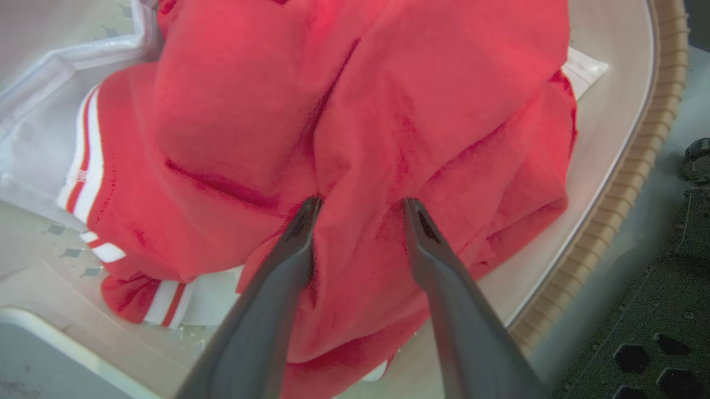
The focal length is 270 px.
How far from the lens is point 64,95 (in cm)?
11.3

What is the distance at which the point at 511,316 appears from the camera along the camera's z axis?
11.3 cm

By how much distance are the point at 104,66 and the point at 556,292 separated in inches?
8.89

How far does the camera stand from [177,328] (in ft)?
0.455

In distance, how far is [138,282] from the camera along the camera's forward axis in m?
0.134

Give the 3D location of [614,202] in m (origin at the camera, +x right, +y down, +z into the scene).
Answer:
(0.109, 0.001, 0.108)

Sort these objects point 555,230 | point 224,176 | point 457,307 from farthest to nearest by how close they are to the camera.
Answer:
point 555,230
point 224,176
point 457,307

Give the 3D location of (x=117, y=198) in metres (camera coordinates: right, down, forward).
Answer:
(-0.108, 0.000, 0.119)

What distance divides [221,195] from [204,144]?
0.022m

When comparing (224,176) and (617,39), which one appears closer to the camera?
(224,176)

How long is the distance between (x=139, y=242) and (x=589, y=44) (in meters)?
0.255

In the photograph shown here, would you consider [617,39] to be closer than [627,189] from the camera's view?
No

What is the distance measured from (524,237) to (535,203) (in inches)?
0.69

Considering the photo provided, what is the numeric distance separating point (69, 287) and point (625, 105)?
27.4 centimetres

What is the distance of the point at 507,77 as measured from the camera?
95 millimetres

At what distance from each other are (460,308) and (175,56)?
10.8cm

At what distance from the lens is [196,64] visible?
0.079 meters

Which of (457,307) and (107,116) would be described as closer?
(457,307)

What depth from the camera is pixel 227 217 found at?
0.333ft

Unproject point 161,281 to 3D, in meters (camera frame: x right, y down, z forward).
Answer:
(-0.104, 0.044, 0.143)

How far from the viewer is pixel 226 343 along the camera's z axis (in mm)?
57

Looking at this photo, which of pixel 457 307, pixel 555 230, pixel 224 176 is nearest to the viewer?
pixel 457 307

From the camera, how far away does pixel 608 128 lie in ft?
0.414
